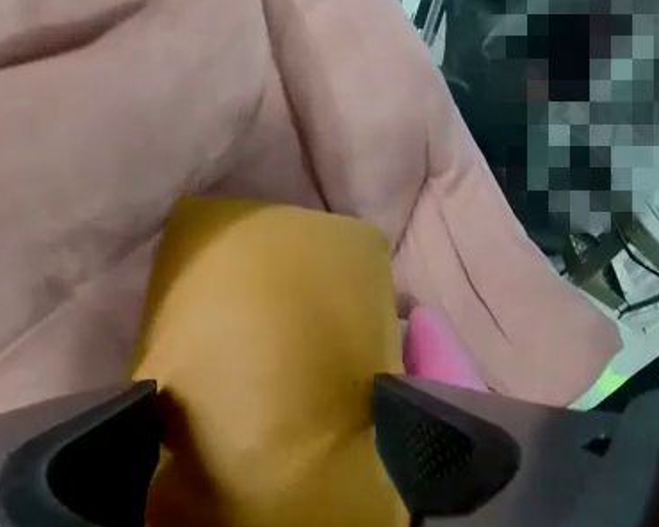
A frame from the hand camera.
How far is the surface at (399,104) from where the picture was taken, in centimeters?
24.5 centimeters.
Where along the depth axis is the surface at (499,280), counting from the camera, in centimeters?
31.4 centimeters.
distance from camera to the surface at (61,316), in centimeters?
10.0 centimeters.
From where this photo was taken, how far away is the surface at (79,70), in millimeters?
71 millimeters.
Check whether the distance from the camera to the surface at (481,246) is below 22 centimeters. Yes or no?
No.
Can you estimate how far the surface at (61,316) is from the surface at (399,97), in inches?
12.8 inches.
